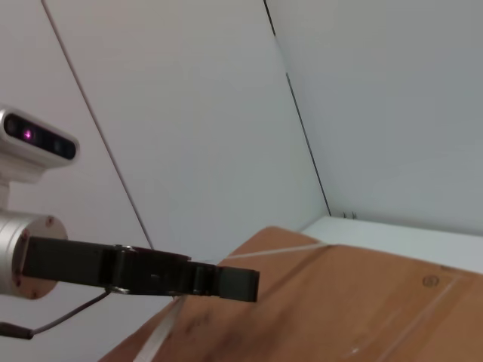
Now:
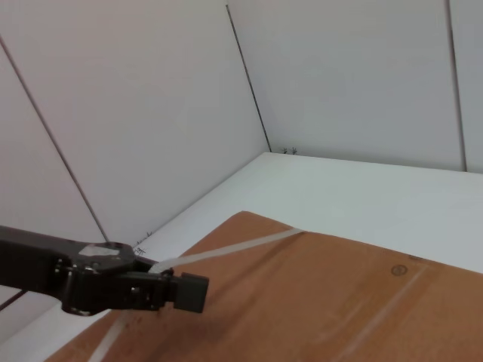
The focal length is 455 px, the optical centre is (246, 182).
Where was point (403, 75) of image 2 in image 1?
[462, 146]
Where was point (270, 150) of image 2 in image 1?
[330, 214]
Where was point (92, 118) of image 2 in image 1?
[166, 183]
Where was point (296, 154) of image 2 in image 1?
[356, 219]
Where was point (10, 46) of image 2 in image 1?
[101, 121]
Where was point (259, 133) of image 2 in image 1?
[319, 197]
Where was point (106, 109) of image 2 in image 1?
[179, 175]
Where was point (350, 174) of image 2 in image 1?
[411, 241]
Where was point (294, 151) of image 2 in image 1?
[354, 216]
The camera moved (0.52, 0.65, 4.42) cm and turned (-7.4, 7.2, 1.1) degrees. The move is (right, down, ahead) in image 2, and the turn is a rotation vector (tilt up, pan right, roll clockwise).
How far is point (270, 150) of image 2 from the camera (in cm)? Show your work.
In image 1: (330, 214)
Lens distortion: small
With the camera's turn undone = (330, 214) rotated by (7.4, -7.2, -1.1) degrees = (272, 154)
Shift in y = 154 - 150 = 4 px, too small to triangulate
Depth ≈ 110.5 cm
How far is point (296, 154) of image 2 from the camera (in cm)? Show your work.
In image 1: (356, 219)
Lens distortion: small
With the camera's turn undone = (356, 219) rotated by (7.4, -7.2, -1.1) degrees = (297, 158)
Shift in y = 158 - 154 = 4 px, too small to triangulate
Depth ≈ 102.4 cm
